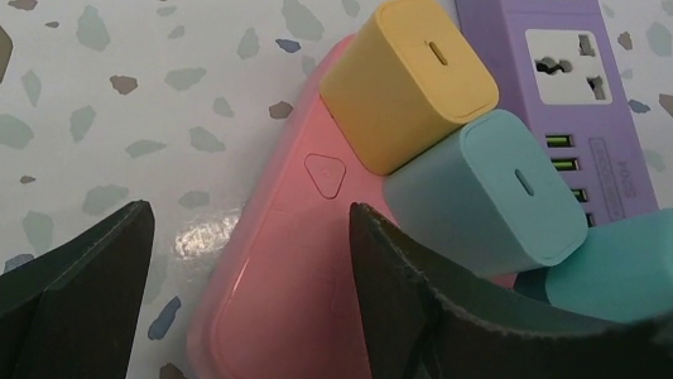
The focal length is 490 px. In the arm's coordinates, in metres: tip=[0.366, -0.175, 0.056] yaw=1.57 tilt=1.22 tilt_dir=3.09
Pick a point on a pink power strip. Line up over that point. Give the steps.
Pink power strip: pixel (275, 326)
Spot straight below the gripper: (249, 214)
Offset right in the image: about 0.007 m
Offset up in the image: about -0.032 m
Image right, in the arm's axes = (cos(yaw), sin(yaw)) = (cos(1.57), sin(1.57)) = (0.001, 1.000)
Image up, in the arm's axes = (-sin(yaw), cos(yaw)) = (-1.000, 0.001)
Move = offset right * image right + offset up * image up = 0.007 * (0.001, 1.000) + (-0.032) * (-1.000, 0.001) = (0.032, 0.007) m
New position = tip + move = (0.366, -0.175) + (0.032, 0.007) = (0.398, -0.168) m
Length of the move = sqrt(0.032^2 + 0.007^2) = 0.033 m
Lined up to begin with (within 0.02 m)? 0.033 >= 0.02, so no
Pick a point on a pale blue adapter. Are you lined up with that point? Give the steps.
Pale blue adapter: pixel (484, 197)
Spot straight below the gripper: (249, 214)
Offset right in the image: about 0.059 m
Offset up in the image: about -0.001 m
Image right, in the arm's axes = (cos(yaw), sin(yaw)) = (cos(1.57), sin(1.57)) = (0.001, 1.000)
Image up, in the arm's axes = (-sin(yaw), cos(yaw)) = (-1.000, 0.001)
Move = offset right * image right + offset up * image up = 0.059 * (0.001, 1.000) + (-0.001) * (-1.000, 0.001) = (0.001, 0.059) m
New position = tip + move = (0.366, -0.175) + (0.001, 0.059) = (0.367, -0.116) m
Length of the move = sqrt(0.001^2 + 0.059^2) = 0.059 m
Lined up (within 0.02 m)? 0.059 >= 0.02, so no
